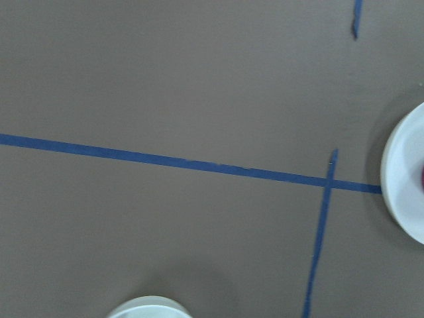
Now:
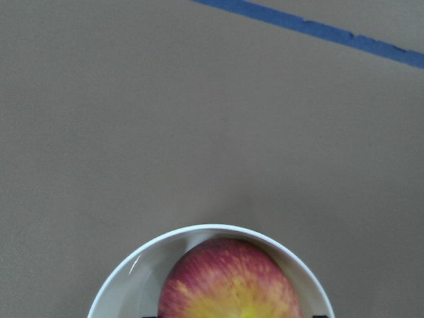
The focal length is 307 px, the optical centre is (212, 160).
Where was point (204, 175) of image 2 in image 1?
[123, 265]
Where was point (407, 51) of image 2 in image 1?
[237, 169]
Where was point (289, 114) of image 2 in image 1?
[171, 219]
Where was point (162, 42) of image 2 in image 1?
[83, 186]
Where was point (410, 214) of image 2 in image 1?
[248, 264]
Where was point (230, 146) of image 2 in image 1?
[136, 244]
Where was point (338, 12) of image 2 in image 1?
[194, 151]
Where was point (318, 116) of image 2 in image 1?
[189, 216]
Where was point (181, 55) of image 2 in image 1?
[97, 193]
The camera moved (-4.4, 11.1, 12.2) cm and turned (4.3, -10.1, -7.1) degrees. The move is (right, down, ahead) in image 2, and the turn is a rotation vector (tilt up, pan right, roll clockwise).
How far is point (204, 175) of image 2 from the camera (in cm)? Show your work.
In image 1: (123, 265)
Lens distortion: small
With the camera's turn undone = (123, 265) rotated by (-4.3, 10.1, 7.1) degrees = (164, 278)
Disparity in y = 278 − 175 = 103 px
Pixels from centre = 278 − 160 = 118 px
Depth = (focal length × move down − pixels from centre × move ahead) / disparity = (307 × 11.1 − 118 × 12.2) / 103 = (3407.7 − 1439.6) / 103 = 1968.1 / 103 = 19.1 cm
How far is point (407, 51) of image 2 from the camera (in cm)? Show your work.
In image 1: (237, 169)
Lens distortion: small
With the camera's turn undone = (237, 169) rotated by (-4.3, 10.1, 7.1) degrees = (290, 199)
Disparity in y = 199 − 51 = 148 px
Pixels from centre = 199 − 160 = 39 px
Depth = (focal length × move down − pixels from centre × move ahead) / disparity = (307 × 11.1 − 39 × 12.2) / 148 = (3407.7 − 475.8) / 148 = 2931.9 / 148 = 19.8 cm
